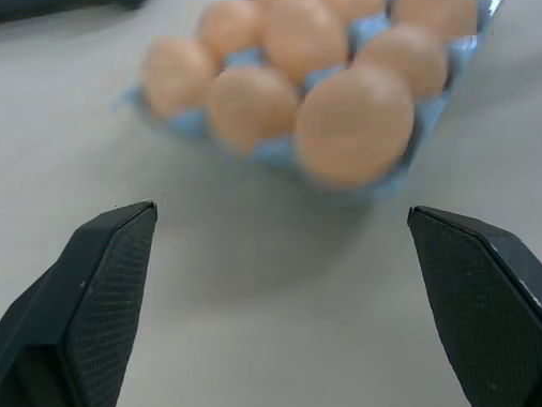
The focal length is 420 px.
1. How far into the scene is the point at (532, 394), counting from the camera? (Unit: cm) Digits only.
6.3
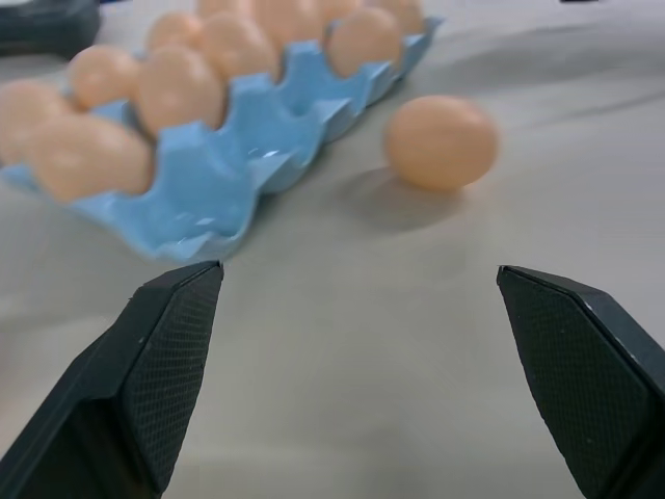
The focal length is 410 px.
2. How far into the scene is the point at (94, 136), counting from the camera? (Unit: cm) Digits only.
15.8
